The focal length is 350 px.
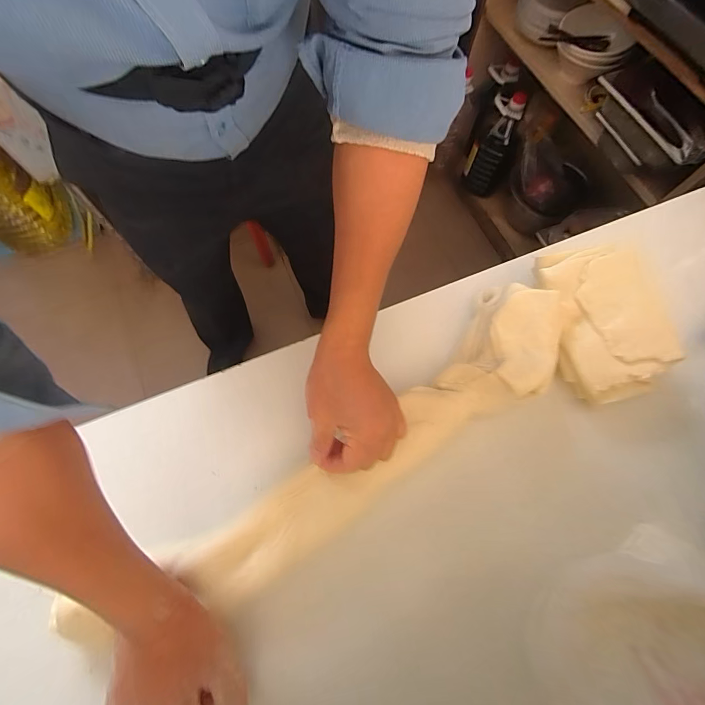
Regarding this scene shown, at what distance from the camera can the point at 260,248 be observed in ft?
4.04

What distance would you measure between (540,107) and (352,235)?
123.0 centimetres

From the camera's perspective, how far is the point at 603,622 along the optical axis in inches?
13.51

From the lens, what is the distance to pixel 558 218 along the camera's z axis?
1148 mm

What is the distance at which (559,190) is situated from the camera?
3.703ft

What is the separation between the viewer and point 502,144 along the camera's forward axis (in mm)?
1180

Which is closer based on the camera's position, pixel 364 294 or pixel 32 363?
pixel 32 363

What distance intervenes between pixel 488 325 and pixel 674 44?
2.287ft

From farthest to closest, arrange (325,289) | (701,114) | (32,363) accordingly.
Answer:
(325,289), (701,114), (32,363)

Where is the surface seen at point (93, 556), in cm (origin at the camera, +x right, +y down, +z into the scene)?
(-18.1, 14.2, 24.5)

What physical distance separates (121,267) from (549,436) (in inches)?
55.05

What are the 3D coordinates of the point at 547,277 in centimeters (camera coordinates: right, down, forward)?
(23.8, -9.2, 43.7)

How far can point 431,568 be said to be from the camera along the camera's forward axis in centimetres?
37.8

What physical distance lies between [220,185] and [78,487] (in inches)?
16.48

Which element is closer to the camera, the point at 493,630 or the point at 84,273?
the point at 493,630

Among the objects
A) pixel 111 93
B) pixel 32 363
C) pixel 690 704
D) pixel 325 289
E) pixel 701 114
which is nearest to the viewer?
pixel 32 363

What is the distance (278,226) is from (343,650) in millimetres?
712

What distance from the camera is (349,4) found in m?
0.23

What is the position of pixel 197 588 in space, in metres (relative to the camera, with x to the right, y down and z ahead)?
(-0.142, 0.214, 0.324)

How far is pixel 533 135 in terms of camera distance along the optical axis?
44.89 inches

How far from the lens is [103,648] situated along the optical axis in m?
0.32

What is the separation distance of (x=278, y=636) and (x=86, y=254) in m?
1.33

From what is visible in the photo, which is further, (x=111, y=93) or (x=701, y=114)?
(x=701, y=114)
